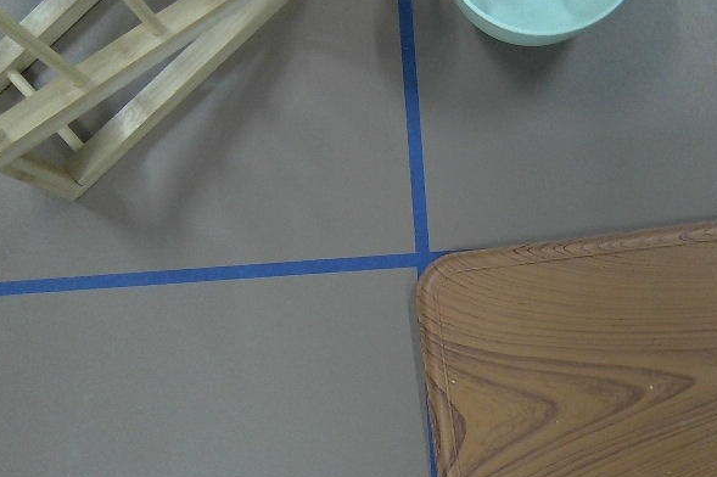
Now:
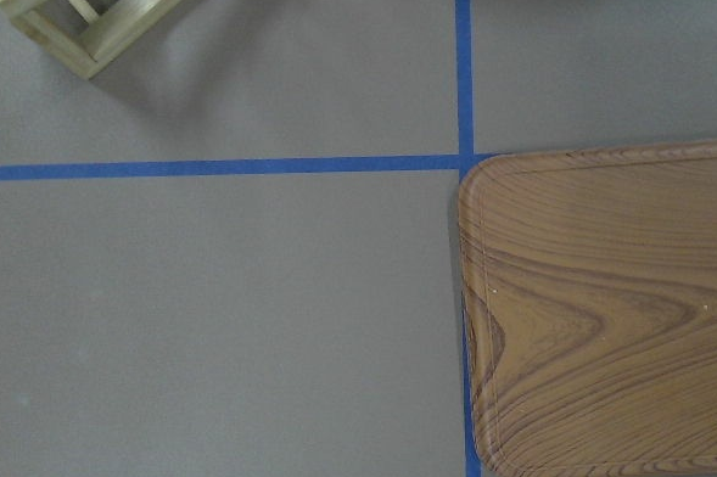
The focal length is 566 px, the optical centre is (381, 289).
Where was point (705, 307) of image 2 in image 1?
[650, 387]
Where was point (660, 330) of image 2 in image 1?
[610, 411]
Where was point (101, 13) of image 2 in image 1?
[86, 141]
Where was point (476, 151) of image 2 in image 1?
[431, 249]
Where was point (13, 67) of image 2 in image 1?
[7, 191]
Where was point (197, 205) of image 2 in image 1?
[178, 310]
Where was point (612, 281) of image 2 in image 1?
[563, 367]
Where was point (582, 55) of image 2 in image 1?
[524, 157]
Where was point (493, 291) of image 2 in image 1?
[452, 381]
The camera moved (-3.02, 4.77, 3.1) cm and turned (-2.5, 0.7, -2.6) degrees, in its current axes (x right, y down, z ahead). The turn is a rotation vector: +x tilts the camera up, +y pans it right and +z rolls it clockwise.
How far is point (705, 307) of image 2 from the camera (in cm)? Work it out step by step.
Match in image 1: (650, 387)
Lens distortion: small
With the camera's turn undone = (650, 387) rotated by (2.5, -0.7, 2.6) degrees = (636, 373)
Disparity in x = 636 − 705 = -69 px
Pixels from centre = 636 − 381 = 255 px
Depth = (focal length × move right − pixels from centre × move ahead) ÷ disparity = (566 × (-3.02) − 255 × 3.1) ÷ (-69) = (-1709.32 − 790.5) ÷ (-69) = -2499.82 ÷ (-69) = 36.2 cm
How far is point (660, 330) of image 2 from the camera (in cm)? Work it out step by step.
Match in image 1: (610, 411)
Lens distortion: small
With the camera's turn undone = (610, 411) rotated by (2.5, -0.7, 2.6) degrees = (595, 395)
Disparity in x = 595 − 660 = -65 px
Pixels from centre = 595 − 381 = 214 px
Depth = (focal length × move right − pixels from centre × move ahead) ÷ disparity = (566 × (-3.02) − 214 × 3.1) ÷ (-65) = (-1709.32 − 663.4) ÷ (-65) = -2372.72 ÷ (-65) = 36.5 cm
